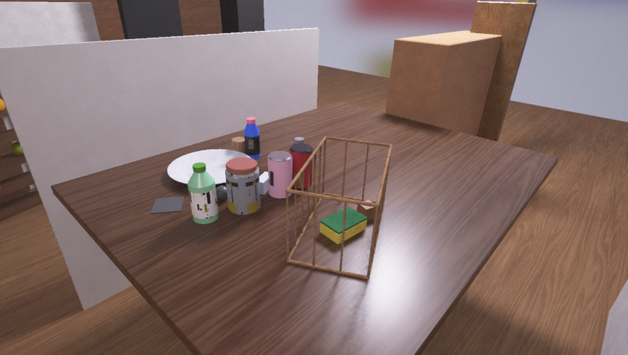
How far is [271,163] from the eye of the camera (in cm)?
93.4

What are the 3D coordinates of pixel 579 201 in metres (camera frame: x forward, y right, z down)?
(2.275, 1.713, 0.155)

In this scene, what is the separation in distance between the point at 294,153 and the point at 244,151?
1.018 feet

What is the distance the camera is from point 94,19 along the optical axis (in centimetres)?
217.6

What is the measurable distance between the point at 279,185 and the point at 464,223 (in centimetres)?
49.1

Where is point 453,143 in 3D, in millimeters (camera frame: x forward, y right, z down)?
(1402, 555, -137)

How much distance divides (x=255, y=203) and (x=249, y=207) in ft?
0.06

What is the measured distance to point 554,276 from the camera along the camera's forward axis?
1643 millimetres

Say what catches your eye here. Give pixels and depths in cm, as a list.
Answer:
- can (298, 160): 98.8 cm
- jar (243, 186): 86.0 cm
- cylinder (238, 144): 120.7 cm

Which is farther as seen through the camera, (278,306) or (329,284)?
(329,284)

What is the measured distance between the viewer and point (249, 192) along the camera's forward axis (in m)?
0.88

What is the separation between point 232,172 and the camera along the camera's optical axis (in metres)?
0.85

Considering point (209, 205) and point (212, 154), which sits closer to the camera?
point (209, 205)

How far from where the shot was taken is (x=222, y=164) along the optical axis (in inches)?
45.69

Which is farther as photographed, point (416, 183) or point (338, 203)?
point (416, 183)

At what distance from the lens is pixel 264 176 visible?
1017 millimetres

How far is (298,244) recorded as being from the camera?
800 mm

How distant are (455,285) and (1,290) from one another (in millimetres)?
1796
